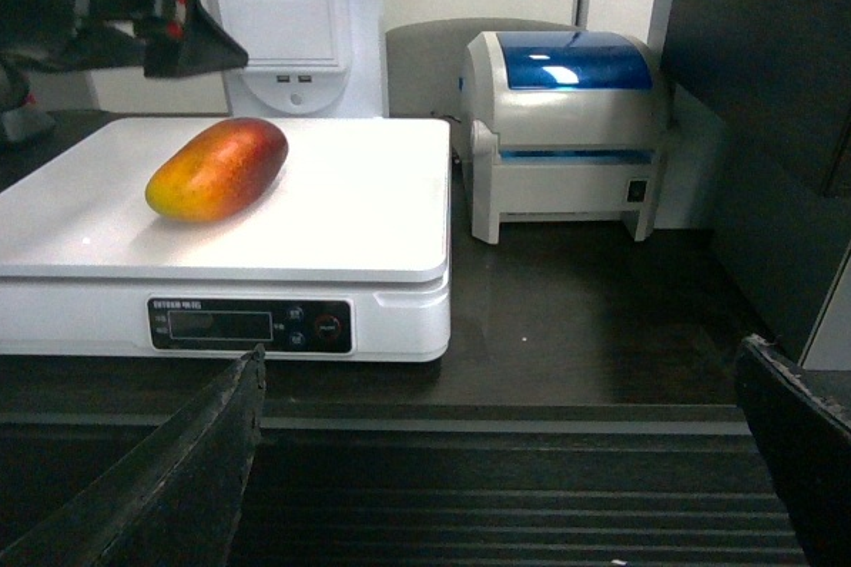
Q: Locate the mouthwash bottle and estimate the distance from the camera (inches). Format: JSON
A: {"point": null, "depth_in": null}
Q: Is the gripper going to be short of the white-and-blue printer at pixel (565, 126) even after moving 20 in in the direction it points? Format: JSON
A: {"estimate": false}
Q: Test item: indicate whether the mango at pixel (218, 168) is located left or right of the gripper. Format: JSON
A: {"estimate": "left"}
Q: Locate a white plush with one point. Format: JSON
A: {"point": null}
